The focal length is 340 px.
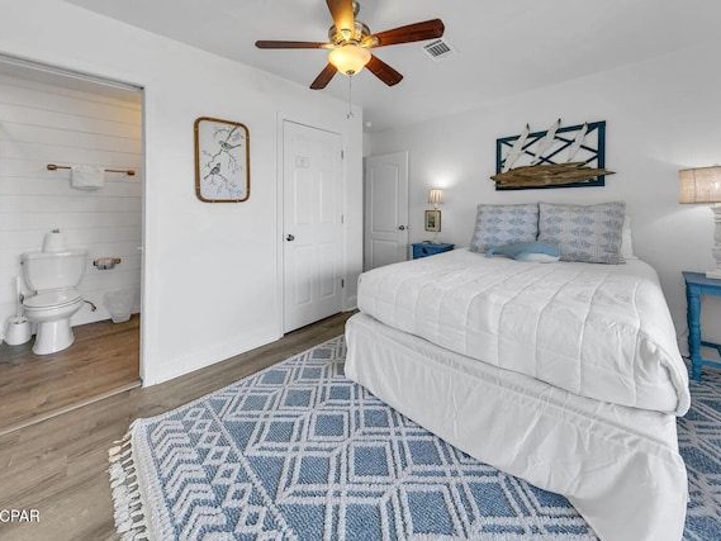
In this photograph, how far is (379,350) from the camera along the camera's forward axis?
2.08 m

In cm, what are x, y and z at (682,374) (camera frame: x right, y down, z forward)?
(107, 35, 115)

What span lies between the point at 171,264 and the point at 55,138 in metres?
2.16

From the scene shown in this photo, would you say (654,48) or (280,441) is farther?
(654,48)

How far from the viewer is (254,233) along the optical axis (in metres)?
2.90

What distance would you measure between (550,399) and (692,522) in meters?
0.63

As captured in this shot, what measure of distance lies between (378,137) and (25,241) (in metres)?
4.15

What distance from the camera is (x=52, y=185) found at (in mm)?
3204

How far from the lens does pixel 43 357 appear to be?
2.66 m

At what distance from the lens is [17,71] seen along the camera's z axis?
2.78m

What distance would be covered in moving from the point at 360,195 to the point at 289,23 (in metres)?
1.99

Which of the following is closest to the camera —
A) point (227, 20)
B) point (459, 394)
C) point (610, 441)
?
point (610, 441)

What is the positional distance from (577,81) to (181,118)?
335 cm

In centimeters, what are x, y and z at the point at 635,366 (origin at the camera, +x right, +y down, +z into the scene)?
(95, 33, 119)

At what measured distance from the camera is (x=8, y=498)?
53.3 inches

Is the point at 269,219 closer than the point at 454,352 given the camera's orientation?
No

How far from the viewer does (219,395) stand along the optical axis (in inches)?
84.2

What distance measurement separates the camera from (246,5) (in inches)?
77.3

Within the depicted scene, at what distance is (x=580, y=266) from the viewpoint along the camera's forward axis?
8.20 ft

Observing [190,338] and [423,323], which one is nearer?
[423,323]

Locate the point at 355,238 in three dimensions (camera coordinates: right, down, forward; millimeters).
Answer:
(-65, -372, 3941)

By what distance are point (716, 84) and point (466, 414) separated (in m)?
3.02

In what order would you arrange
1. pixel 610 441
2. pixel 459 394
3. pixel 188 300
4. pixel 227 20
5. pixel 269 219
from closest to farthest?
pixel 610 441
pixel 459 394
pixel 227 20
pixel 188 300
pixel 269 219
